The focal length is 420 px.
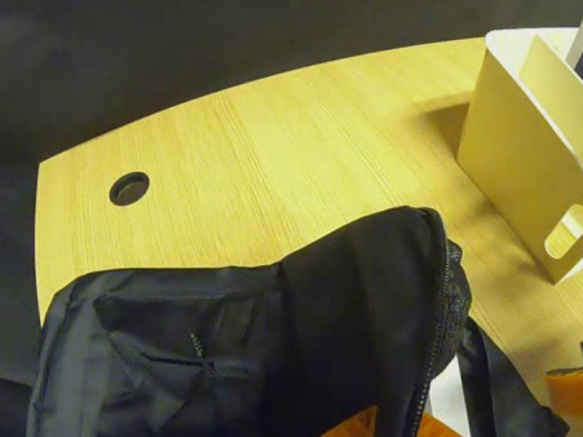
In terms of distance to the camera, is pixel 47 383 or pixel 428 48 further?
pixel 428 48

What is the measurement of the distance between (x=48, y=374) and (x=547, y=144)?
0.518m

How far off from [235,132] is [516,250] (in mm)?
410

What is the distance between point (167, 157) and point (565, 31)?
1.816ft

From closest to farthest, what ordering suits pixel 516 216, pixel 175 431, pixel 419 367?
pixel 419 367 → pixel 175 431 → pixel 516 216

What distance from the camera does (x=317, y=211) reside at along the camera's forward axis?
476 millimetres

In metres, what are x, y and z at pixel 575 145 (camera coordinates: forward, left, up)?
(0.367, -0.302, 0.100)

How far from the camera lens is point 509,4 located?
597 mm

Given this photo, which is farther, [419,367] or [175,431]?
[175,431]

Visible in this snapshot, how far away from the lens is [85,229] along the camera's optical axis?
50.6 centimetres

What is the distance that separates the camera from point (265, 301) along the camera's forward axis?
340 millimetres

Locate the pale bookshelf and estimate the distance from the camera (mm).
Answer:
[535,154], 345 mm

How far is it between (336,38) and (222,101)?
0.681 feet

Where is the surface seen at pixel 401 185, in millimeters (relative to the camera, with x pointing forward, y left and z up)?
(488, -132, 47)

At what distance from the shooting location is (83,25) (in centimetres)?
42.1

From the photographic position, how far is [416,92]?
1.960 ft

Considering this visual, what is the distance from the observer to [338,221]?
1.522 feet

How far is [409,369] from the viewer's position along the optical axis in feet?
0.401
